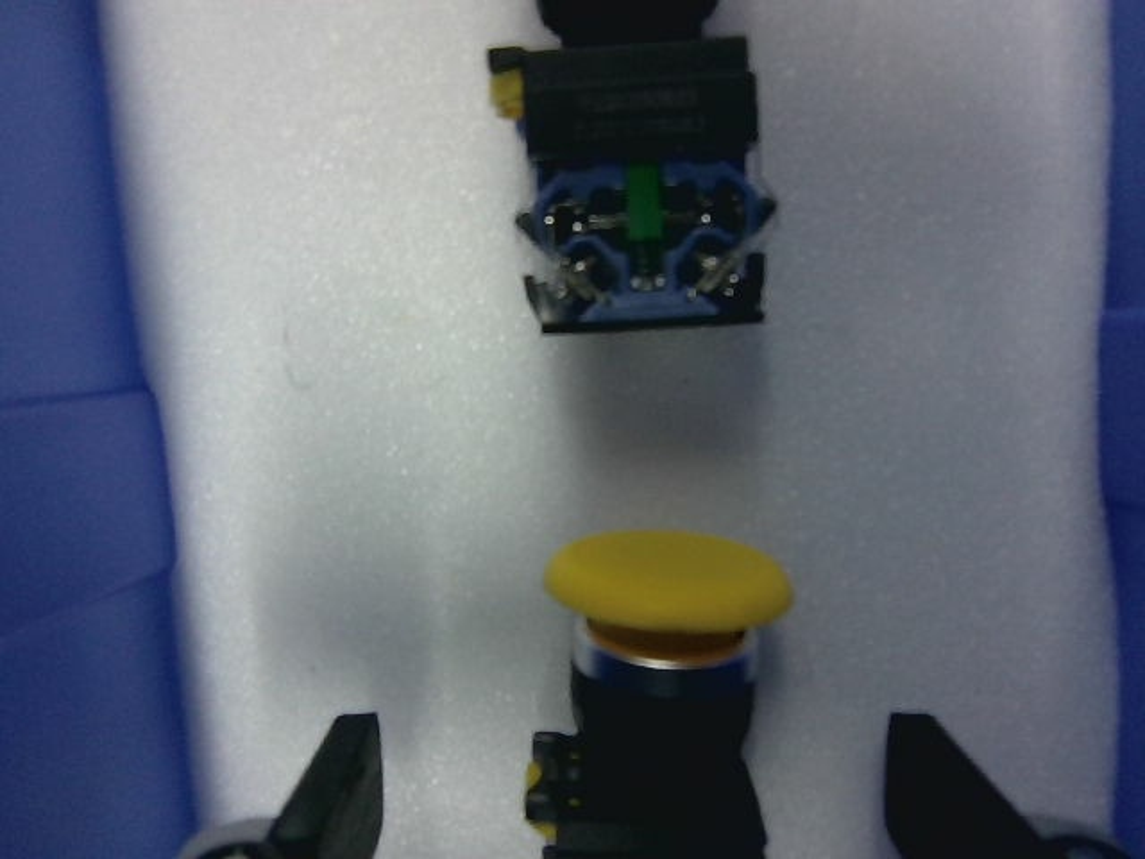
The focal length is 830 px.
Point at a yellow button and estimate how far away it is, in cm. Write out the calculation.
Pixel: (637, 580)
Endpoints: (546, 582), (788, 582)
Size in the image = 788 - 546 = 242 px
Real size ~ 4.2 cm
Depth = focal length * real size / size in the image = 830 * 4.2 / 242 = 14.4 cm
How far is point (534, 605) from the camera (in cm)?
15.3
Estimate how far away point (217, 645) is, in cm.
15.5
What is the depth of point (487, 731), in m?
0.155
